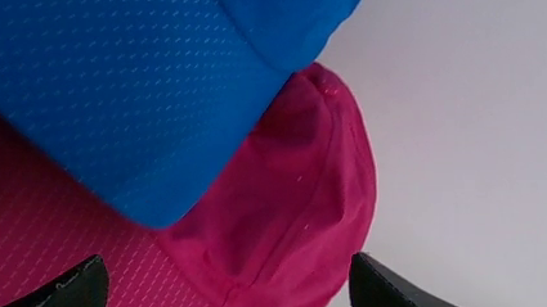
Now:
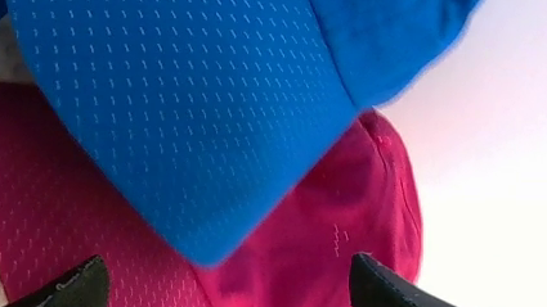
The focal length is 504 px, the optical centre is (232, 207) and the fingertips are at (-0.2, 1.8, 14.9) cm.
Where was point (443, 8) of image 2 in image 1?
out of view
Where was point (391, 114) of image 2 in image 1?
[334, 67]
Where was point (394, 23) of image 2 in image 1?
out of view
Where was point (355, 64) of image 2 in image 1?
[255, 22]
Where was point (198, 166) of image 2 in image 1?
[139, 144]
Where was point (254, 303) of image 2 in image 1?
[207, 246]
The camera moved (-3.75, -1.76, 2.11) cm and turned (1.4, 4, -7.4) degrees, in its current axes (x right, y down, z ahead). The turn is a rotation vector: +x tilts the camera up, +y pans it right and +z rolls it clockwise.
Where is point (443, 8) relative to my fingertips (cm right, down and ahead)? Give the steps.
Same point in image 1: out of view, so can't triangulate
Depth ≈ 16.6 cm
Right of the camera = (x - centre x) * depth / focal length = (443 - 232) * 16.6 / 504 = 6.9 cm
Down from the camera = (y - centre y) * depth / focal length = (8 - 207) * 16.6 / 504 = -6.6 cm
From the fingertips = (right, down, depth) - fingertips = (6.9, -6.6, 16.6) - (-0.2, 1.8, 14.9) = (7.1, -8.4, 1.7) cm
Between the fingers? no
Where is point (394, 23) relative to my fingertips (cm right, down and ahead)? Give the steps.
Same point in image 1: out of view, so can't triangulate
Depth ≈ 15.6 cm
Right of the camera = (x - centre x) * depth / focal length = (394 - 232) * 15.6 / 504 = 5.0 cm
Down from the camera = (y - centre y) * depth / focal length = (23 - 207) * 15.6 / 504 = -5.7 cm
From the fingertips = (right, down, depth) - fingertips = (5.0, -5.7, 15.6) - (-0.2, 1.8, 14.9) = (5.2, -7.5, 0.7) cm
Between the fingers? no
